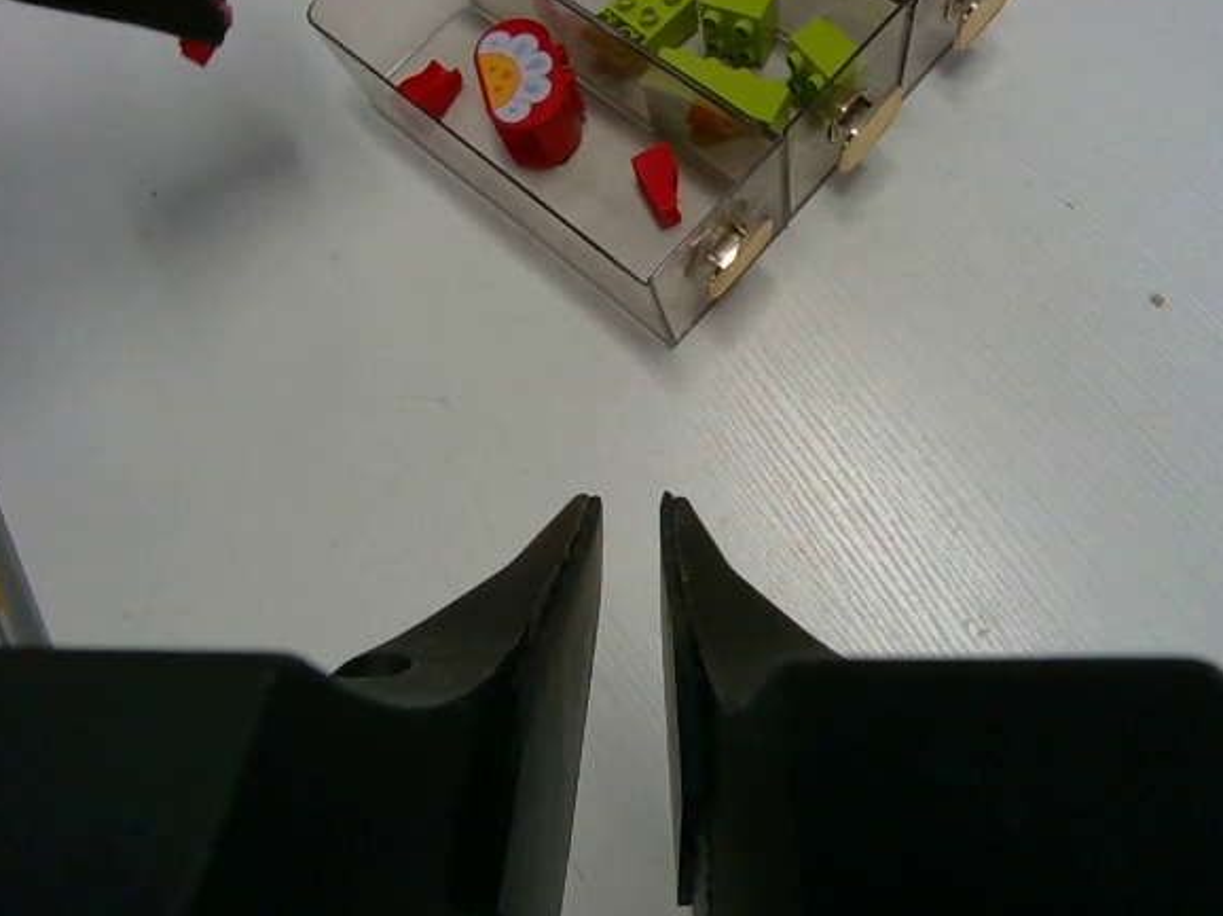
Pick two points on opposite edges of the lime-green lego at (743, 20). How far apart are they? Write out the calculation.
True size ~ 3.5 cm
Endpoints: (701, 20), (777, 20)
Size in pixels = 777 - 701 = 76 px
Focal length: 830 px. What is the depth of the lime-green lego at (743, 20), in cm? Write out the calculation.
Depth = focal length * true size / size in pixels = 830 * 3.5 / 76 = 38.2 cm
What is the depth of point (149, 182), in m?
0.444
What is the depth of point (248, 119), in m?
0.446
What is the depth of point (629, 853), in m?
0.311
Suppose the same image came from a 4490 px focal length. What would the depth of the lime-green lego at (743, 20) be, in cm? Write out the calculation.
Depth = focal length * true size / size in pixels = 4490 * 3.5 / 76 = 206.8 cm
